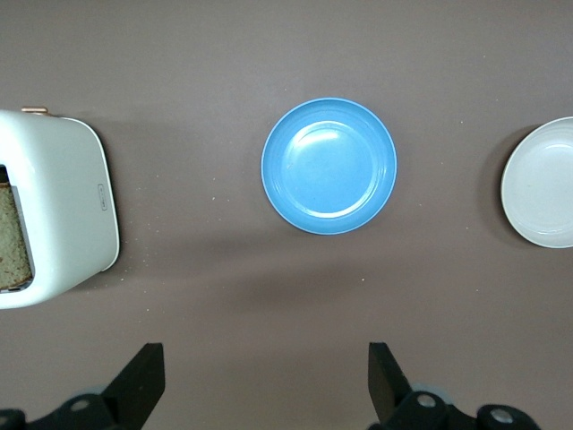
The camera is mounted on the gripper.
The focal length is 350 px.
Of the toaster and the blue plate, which sits deeper in the scene?
The farther one is the blue plate.
Determine the physical width of the blue plate.
20 centimetres or so.
how far is it the toaster at pixel (53, 210) to the blue plate at pixel (329, 165)
Around 36 centimetres.
